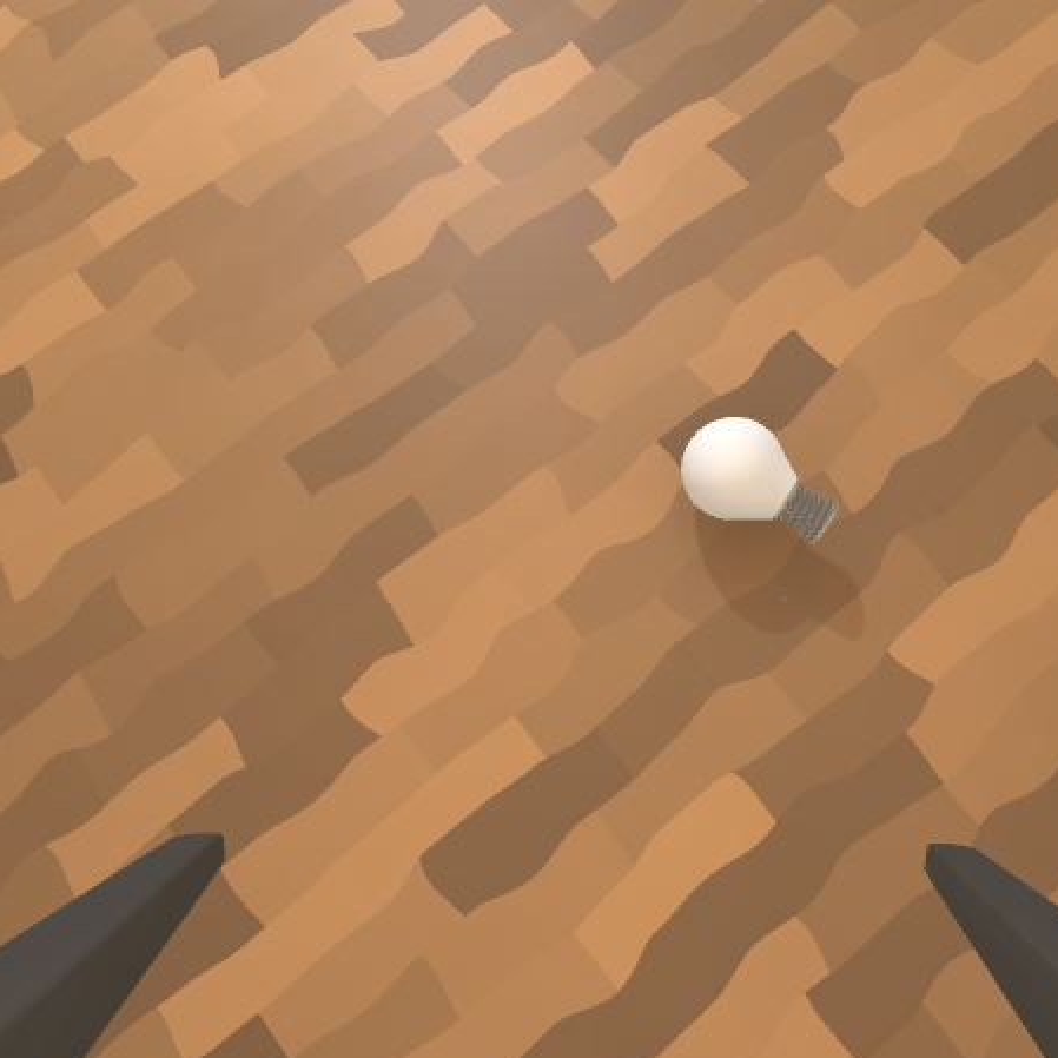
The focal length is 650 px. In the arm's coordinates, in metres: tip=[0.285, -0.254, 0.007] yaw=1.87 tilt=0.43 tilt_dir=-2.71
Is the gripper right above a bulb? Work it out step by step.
Bulb: at (750, 479)
Going straight down, the gripper lands at: (597, 793)
Error right in the picture ~ 0.036 m
Error up in the picture ~ 0.074 m
Picture right, in the arm's axes = (cos(yaw), sin(yaw)) = (cos(1.87), sin(1.87)) = (-0.295, 0.956)
Picture up, in the arm's axes = (-sin(yaw), cos(yaw)) = (-0.956, -0.295)
Move = error right * picture right + error up * picture up = 0.036 * (-0.295, 0.956) + 0.074 * (-0.956, -0.295) = (-0.081, 0.013) m
Goal = tip + move = (0.285, -0.254) + (-0.081, 0.013) = (0.204, -0.241) m
Length of the move = sqrt((-0.081)**2 + 0.013**2) = 0.082 m
Lined up (within 0.02 m)? 0.082 >= 0.02, so no
